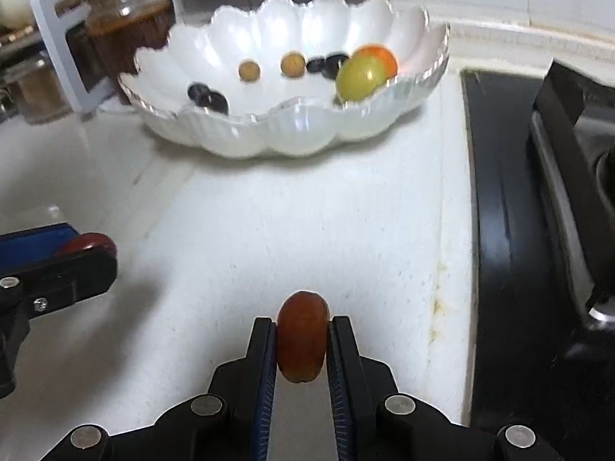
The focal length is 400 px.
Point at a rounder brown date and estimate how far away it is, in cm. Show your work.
Position in the image: (303, 344)
Edge pixels: (296, 383), (306, 291)
Span in pixels = sqrt((306 - 296)**2 + (383 - 291)**2) = 93 px
Real span ~ 2.9 cm
Depth = focal length * real span / span in pixels = 400 * 2.9 / 93 = 12.5 cm
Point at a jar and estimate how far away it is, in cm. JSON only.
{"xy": [126, 24], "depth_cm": 34.3}
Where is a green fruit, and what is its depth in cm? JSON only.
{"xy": [360, 80], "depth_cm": 28.6}
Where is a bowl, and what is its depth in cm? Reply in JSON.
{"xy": [230, 138], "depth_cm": 24.6}
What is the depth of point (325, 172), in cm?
28.2
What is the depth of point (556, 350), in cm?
15.6
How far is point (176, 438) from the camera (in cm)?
6.4
